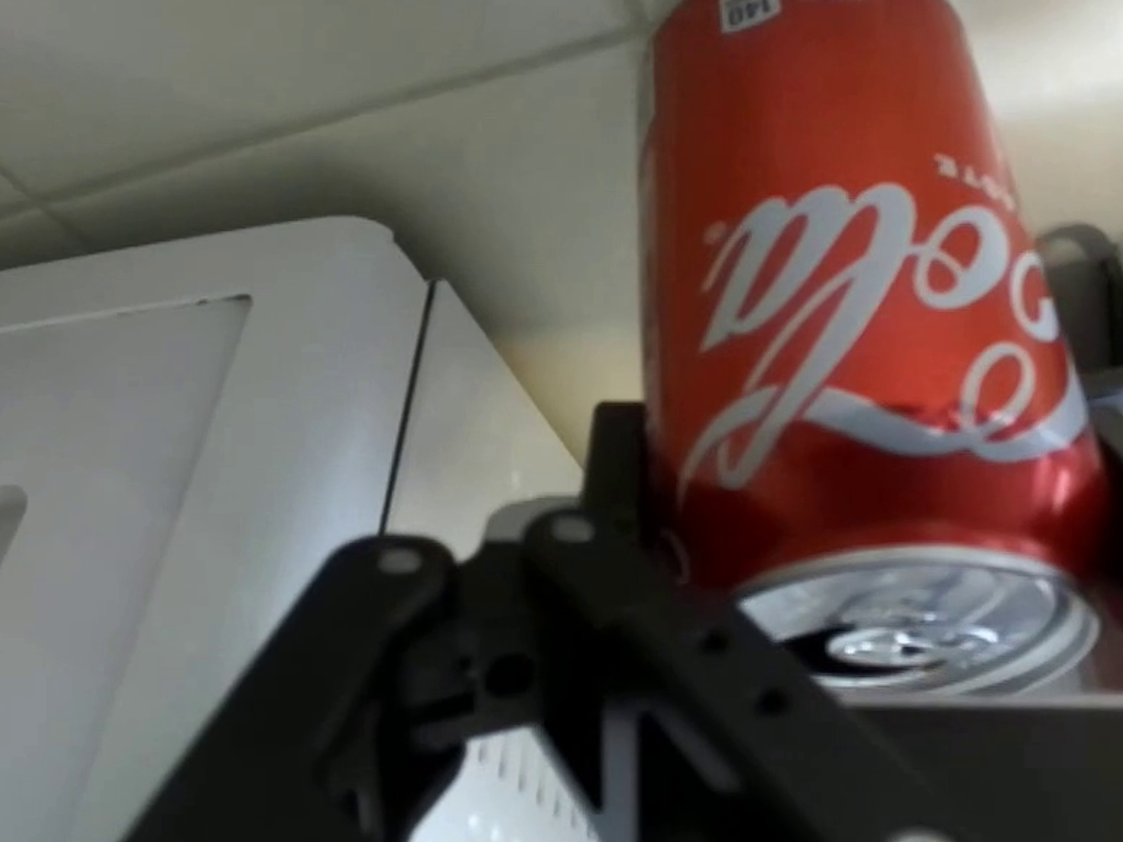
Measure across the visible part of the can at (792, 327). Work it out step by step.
Physical span ≈ 5.8 cm
Opposite edges: (643, 337), (1056, 312)
Span in pixels = sqrt((1056 - 643)^2 + (337 - 312)^2) = 414 px
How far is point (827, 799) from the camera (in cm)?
7.4
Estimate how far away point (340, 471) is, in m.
0.19
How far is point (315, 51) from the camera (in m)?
0.21
